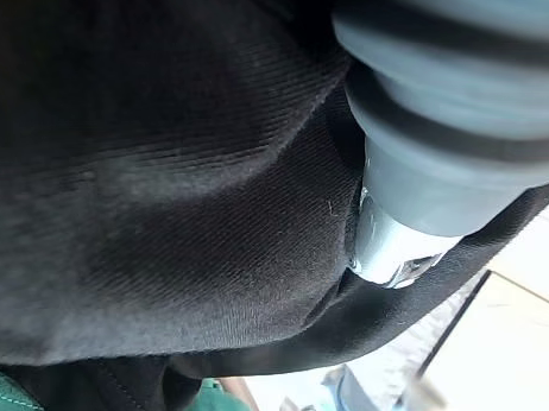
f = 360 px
what's the real distance the black cloth at pixel x=146, y=151 to the spot at x=136, y=213
(Unit: millimetres)
12

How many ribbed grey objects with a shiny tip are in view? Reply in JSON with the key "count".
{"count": 1}

what is distance between the spot at x=77, y=46 and the spot at x=259, y=269
(Unit: millimetres)
50

How far is the spot at x=27, y=329 away from the spot at x=244, y=214? (Unit: millimetres)
43

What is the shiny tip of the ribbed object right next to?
the black cloth

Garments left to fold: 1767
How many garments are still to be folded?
1767 garments

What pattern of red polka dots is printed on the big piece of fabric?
The big piece of fabric has no red polka dots; it is plain black.

